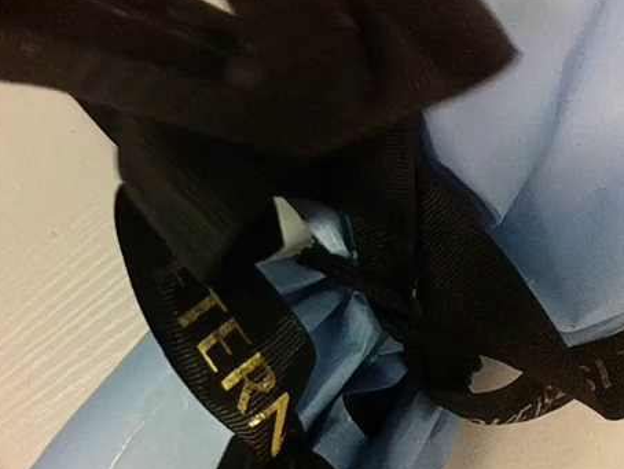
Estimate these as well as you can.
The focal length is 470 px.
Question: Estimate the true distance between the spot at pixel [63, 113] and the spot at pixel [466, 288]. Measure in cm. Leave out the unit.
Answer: 17.7

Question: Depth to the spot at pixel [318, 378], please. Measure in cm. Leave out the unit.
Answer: 10.4

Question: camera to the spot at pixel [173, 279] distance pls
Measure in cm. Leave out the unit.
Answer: 8.0

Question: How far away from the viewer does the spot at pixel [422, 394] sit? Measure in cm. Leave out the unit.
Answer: 11.5

